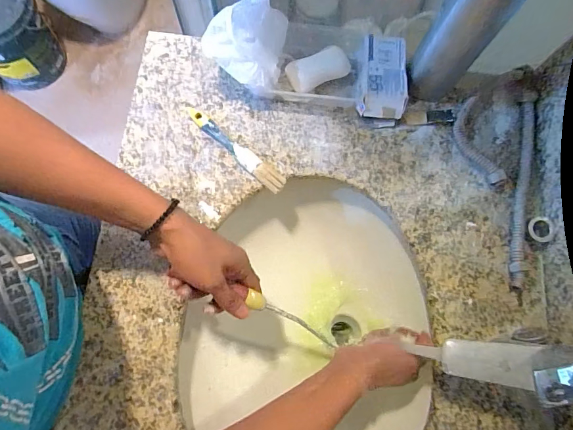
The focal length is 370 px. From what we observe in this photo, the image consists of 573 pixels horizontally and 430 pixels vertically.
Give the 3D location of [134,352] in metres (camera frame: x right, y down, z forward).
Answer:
(-0.188, 0.169, 0.463)

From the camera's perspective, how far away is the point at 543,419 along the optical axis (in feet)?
1.476

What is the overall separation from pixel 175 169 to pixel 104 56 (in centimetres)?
135.2

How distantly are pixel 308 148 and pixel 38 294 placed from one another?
0.365 meters

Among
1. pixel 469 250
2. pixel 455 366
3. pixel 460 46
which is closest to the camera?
pixel 455 366

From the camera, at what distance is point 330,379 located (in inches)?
16.98

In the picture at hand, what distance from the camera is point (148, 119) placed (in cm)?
53.8

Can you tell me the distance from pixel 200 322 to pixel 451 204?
39.3cm

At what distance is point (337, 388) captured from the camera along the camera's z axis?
0.417m

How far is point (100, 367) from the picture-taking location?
457mm

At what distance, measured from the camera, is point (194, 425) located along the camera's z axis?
48.5 cm

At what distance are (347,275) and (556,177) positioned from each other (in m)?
0.320

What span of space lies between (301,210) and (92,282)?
1.031ft

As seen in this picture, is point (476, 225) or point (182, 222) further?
point (476, 225)

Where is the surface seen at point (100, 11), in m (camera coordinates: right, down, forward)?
(-0.736, -0.806, 1.485)

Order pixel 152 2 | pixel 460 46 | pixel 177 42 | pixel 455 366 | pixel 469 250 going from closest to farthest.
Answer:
pixel 455 366 → pixel 460 46 → pixel 469 250 → pixel 177 42 → pixel 152 2

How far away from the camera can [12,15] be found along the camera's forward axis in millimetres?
1250

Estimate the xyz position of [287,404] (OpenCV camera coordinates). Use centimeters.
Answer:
(0.1, 21.2, 41.9)

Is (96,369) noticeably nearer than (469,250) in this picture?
Yes

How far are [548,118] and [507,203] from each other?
13.1 cm

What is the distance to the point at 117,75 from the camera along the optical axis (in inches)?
60.48

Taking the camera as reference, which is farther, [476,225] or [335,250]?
[335,250]

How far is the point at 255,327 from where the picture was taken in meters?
0.579
